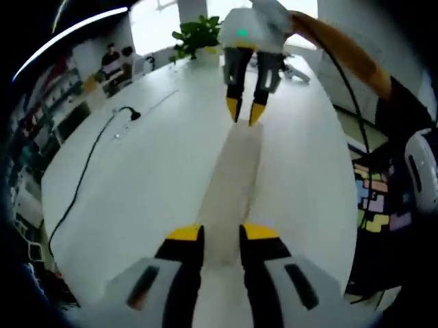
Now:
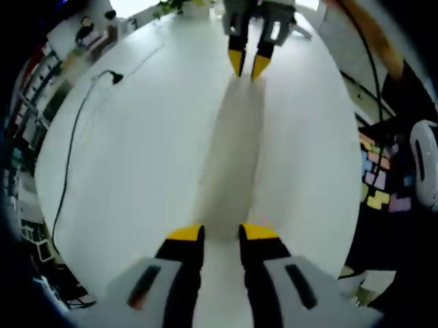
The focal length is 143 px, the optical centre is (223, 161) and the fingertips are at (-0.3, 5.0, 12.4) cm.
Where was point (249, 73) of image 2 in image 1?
[247, 119]
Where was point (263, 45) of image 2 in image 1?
[259, 93]
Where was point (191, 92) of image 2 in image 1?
[199, 134]
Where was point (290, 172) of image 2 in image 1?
[285, 202]
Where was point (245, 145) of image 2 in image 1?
[243, 180]
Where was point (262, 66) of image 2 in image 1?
[258, 113]
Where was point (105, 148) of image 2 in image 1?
[119, 175]
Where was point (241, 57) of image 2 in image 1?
[237, 105]
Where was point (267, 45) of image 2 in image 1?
[262, 93]
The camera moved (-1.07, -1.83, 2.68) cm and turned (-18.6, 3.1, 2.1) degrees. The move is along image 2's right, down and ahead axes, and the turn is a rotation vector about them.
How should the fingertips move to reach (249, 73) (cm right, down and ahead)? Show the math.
In image 1: (247, 119)
Lens distortion: too large to triangulate
Depth by eye ~ 23.5 cm
Right of the camera ~ 5.0 cm
Down from the camera ~ -16.9 cm
Offset = (right, down, depth) - fingertips = (5.0, -16.9, 23.5) - (-0.3, 5.0, 12.4) = (5.3, -21.9, 11.1) cm
Between the fingers? no
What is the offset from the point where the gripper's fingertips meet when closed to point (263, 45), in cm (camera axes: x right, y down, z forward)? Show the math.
In image 1: (259, 93)
Lens distortion: too large to triangulate
Depth by eye ~ 13.9 cm
Right of the camera ~ 5.4 cm
Down from the camera ~ -15.5 cm
Offset = (right, down, depth) - fingertips = (5.4, -15.5, 13.9) - (-0.3, 5.0, 12.4) = (5.7, -20.5, 1.5) cm
Between the fingers? no
